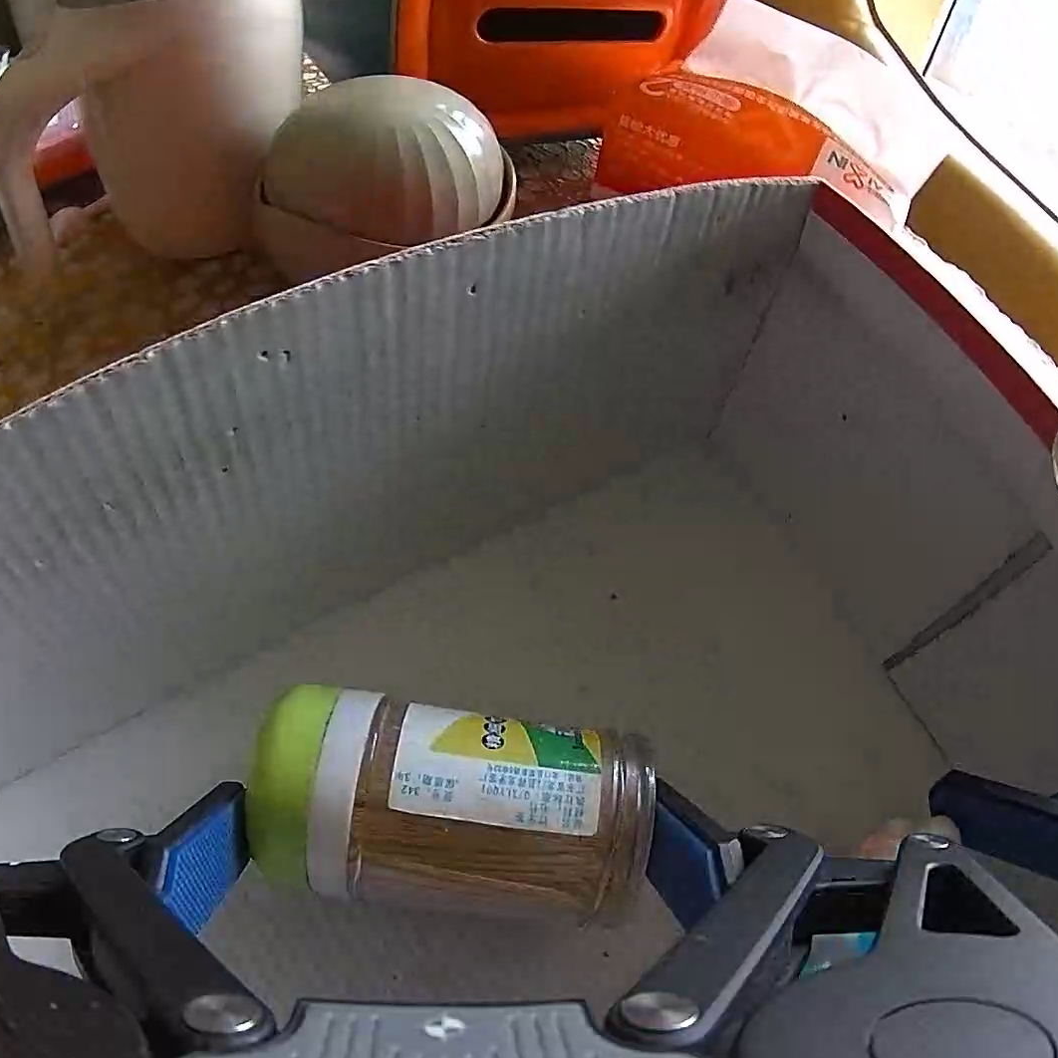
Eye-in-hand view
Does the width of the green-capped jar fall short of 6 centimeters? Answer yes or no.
yes

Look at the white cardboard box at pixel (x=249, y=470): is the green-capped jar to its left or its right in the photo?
right

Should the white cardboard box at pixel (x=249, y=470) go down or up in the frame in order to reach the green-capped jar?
down

